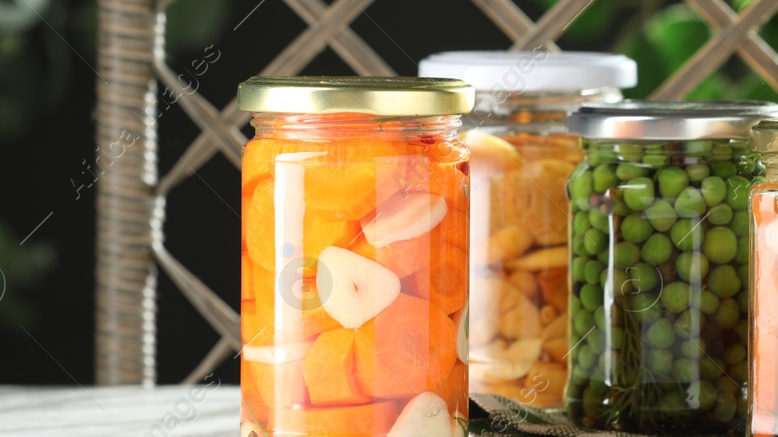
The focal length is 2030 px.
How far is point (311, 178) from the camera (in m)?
0.589
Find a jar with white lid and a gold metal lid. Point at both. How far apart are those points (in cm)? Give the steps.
Jar with white lid: at (525, 207), depth ≈ 66.8 cm
Gold metal lid: at (356, 98), depth ≈ 58.3 cm
Difference in the image plane ≈ 6.1 cm
Depth difference = 66.8 - 58.3 = 8.5 cm
Straight-line distance = √(difference in the image plane² + depth difference²) = √(6.1² + 8.5²) = 10.5 cm
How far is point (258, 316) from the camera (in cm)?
60.1
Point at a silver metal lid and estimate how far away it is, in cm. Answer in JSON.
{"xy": [669, 120], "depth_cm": 62.1}
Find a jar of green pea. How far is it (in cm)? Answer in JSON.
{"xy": [660, 266], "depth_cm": 62.6}
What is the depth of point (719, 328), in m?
0.627
